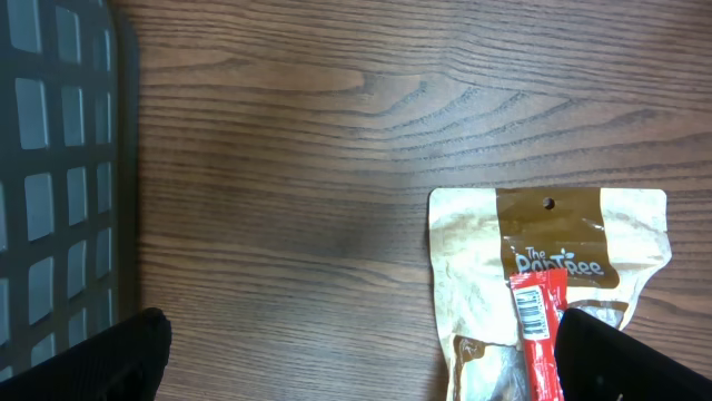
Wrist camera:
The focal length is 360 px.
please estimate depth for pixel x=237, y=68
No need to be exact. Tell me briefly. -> Pixel x=237, y=68 appears at a camera distance of 23 centimeters.
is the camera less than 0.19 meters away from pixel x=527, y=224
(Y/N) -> N
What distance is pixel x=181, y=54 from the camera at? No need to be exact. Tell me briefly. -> Looking through the camera, pixel x=181, y=54 is about 23 centimeters away.
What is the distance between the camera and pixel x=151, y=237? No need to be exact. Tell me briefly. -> The estimated depth of pixel x=151, y=237 from the camera is 25 centimeters.
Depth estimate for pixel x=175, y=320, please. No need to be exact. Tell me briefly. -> Pixel x=175, y=320 is at a depth of 26 centimeters.
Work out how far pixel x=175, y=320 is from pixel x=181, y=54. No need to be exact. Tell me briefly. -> The actual distance between pixel x=175, y=320 and pixel x=181, y=54 is close to 18 centimeters.
